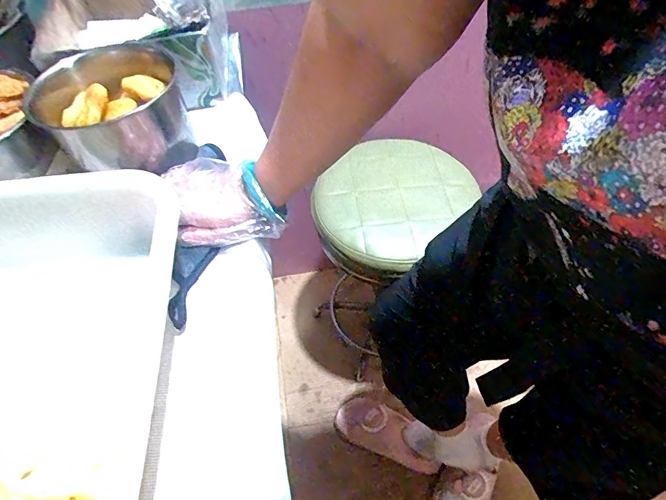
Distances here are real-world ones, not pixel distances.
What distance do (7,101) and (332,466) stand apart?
96.3 cm

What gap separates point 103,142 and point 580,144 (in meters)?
0.44

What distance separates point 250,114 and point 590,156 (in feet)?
1.87

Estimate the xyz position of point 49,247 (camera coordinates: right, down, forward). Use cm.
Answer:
(-29.2, -0.3, 43.9)

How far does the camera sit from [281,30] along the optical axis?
0.71 meters

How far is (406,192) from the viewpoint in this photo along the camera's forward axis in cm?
81.3

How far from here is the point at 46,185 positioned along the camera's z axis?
1.277 ft

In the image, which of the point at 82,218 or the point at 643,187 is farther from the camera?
the point at 82,218

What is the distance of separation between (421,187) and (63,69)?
23.08 inches

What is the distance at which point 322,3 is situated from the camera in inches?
11.09

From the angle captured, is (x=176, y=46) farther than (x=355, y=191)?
No

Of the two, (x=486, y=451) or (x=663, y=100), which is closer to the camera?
(x=663, y=100)

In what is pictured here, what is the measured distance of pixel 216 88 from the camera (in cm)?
56.9

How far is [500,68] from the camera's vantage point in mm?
184

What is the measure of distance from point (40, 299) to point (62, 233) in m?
0.10

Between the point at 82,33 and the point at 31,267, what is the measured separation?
0.41 meters

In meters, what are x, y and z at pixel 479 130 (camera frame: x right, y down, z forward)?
(0.342, -0.279, 0.993)

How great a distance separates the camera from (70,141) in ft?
1.42

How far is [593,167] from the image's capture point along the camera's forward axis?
146 millimetres

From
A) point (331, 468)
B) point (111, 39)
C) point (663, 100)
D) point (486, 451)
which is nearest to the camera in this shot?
point (663, 100)

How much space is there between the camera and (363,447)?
3.465 ft

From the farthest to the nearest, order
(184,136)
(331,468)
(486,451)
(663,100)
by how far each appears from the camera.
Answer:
(331,468)
(486,451)
(184,136)
(663,100)

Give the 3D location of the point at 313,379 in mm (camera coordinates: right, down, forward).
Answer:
(-54, 352, 1160)
